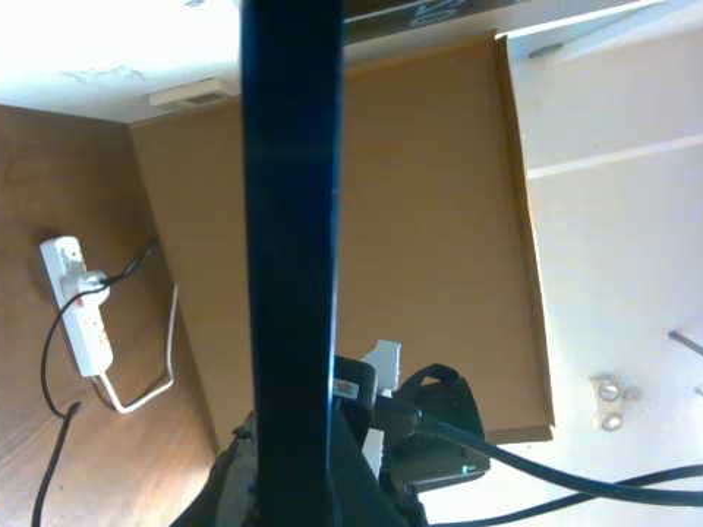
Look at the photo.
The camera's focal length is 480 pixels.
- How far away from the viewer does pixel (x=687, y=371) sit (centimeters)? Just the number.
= 280.5
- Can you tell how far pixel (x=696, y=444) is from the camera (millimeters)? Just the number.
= 2896
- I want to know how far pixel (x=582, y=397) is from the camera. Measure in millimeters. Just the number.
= 2840
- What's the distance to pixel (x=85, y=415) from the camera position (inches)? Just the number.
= 25.8
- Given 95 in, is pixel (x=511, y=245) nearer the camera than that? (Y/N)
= Y
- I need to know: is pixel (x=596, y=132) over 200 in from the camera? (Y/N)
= N
